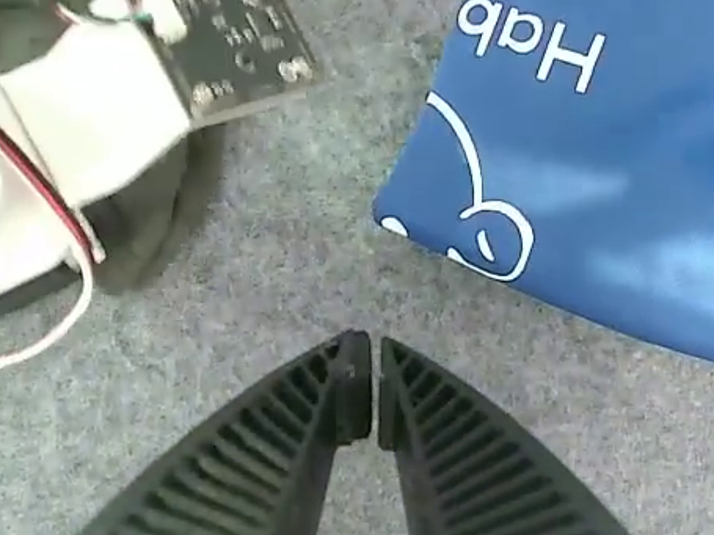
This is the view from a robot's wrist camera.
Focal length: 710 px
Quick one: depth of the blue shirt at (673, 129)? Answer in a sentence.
The range from the camera to the blue shirt at (673, 129) is 21.9 centimeters.
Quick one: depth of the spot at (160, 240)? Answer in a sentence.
The range from the camera to the spot at (160, 240) is 27.3 centimeters.
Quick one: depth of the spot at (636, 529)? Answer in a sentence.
The range from the camera to the spot at (636, 529) is 28.9 centimeters.
